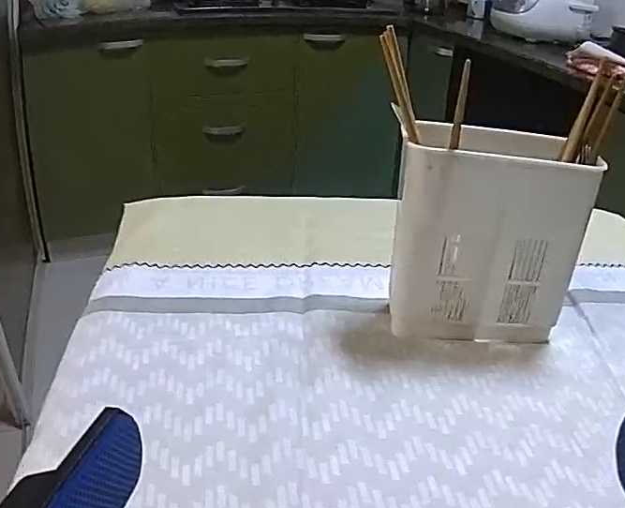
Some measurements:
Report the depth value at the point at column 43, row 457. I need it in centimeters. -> 32.3
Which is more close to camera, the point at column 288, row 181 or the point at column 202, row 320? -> point at column 202, row 320
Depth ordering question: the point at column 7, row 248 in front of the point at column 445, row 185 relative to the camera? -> no
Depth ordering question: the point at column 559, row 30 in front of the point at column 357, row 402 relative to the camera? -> no
